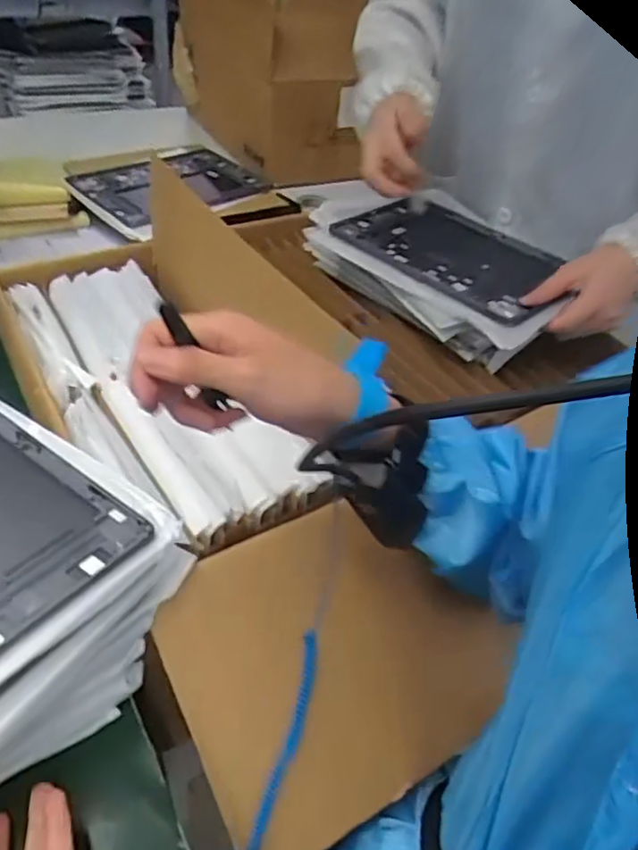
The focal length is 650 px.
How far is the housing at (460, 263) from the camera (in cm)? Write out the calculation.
Endpoints: (347, 217), (546, 307)
Real size ≈ 24.5 cm
Apparent size = √((546 - 347)² + (307 - 217)²) = 218 px
Depth = focal length × real size / apparent size = 650 × 24.5 / 218 = 73.1 cm
